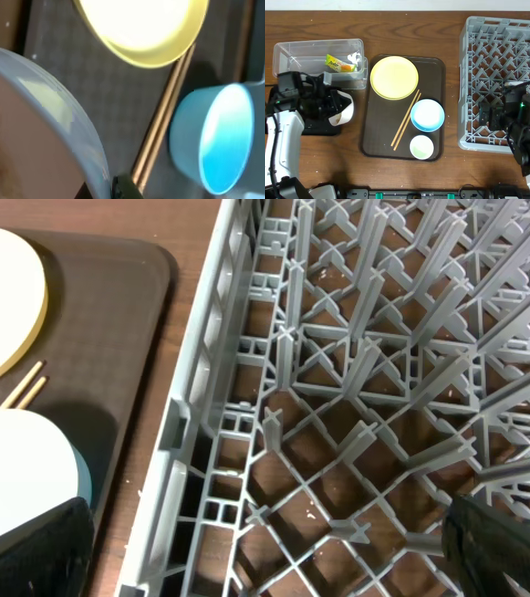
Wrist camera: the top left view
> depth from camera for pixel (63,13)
226 mm
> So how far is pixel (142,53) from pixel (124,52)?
26 mm
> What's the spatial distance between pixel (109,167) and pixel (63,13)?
144 mm
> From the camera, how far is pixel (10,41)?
199 mm
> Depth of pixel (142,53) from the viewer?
288 mm
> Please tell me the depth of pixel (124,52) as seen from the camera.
268 mm
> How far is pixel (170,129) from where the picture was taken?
340 mm
